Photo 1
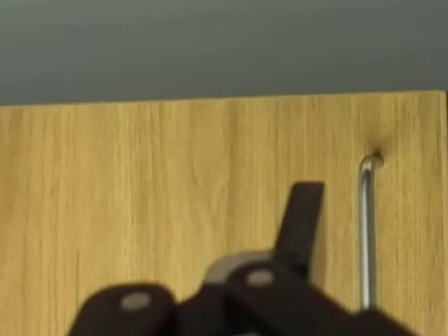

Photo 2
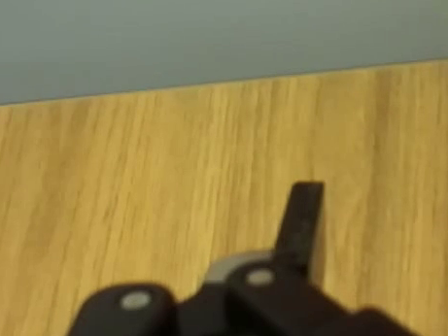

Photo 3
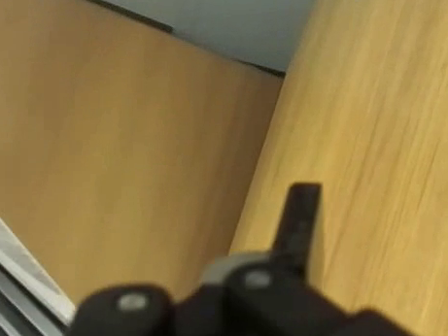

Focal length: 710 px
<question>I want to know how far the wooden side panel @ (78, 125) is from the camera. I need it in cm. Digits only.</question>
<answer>46</answer>
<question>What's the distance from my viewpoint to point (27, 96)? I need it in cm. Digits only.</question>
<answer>44</answer>
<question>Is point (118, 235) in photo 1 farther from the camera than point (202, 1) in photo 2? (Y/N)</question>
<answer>N.</answer>
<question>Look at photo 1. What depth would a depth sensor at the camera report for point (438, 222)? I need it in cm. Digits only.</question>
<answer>35</answer>
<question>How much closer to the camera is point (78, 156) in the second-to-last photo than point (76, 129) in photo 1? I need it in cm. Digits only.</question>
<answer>13</answer>
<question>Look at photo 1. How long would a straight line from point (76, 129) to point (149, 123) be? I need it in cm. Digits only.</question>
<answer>4</answer>
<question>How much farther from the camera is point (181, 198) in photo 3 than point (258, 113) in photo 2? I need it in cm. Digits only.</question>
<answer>27</answer>
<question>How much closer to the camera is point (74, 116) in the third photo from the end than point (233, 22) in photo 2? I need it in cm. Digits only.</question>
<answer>34</answer>
